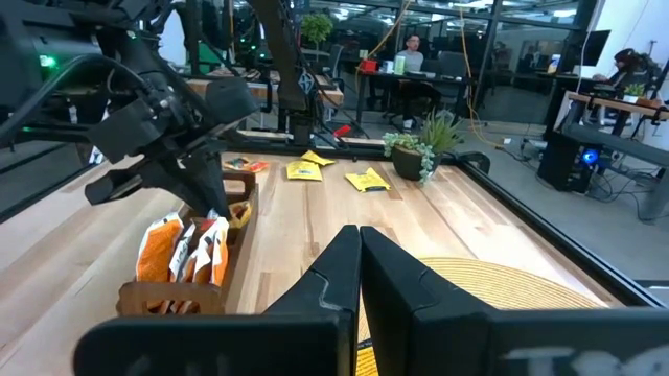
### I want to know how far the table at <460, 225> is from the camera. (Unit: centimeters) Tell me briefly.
Its depth is about 52cm.

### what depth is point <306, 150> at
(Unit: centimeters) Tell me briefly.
Roughly 75cm from the viewpoint.

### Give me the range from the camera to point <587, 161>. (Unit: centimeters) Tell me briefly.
Depth: 304cm.

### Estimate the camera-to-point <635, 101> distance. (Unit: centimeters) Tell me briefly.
Depth: 283cm.

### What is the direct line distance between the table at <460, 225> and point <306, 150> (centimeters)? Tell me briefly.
Approximately 37cm.

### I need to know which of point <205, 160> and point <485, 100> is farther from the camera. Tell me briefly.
Point <485, 100> is farther.

